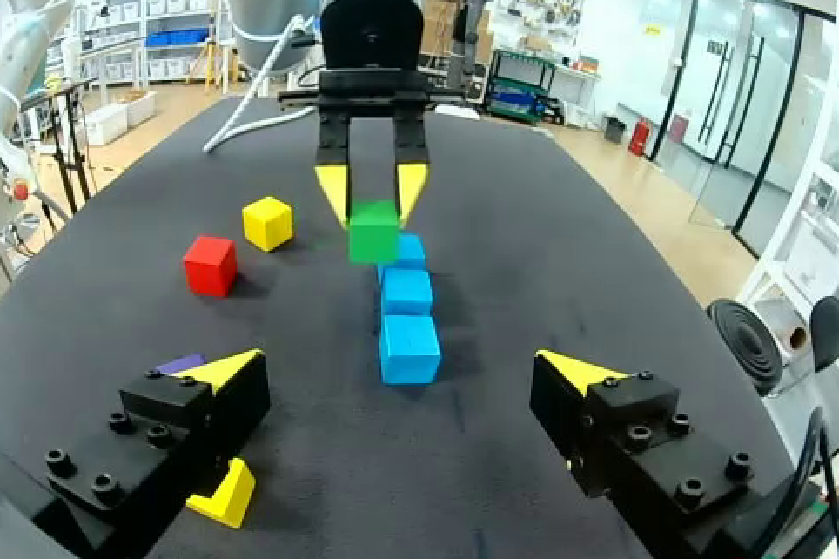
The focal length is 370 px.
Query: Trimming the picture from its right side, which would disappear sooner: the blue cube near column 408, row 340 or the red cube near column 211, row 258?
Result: the blue cube
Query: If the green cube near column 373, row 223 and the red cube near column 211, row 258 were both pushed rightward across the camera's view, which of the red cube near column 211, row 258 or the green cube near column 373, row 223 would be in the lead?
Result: the green cube
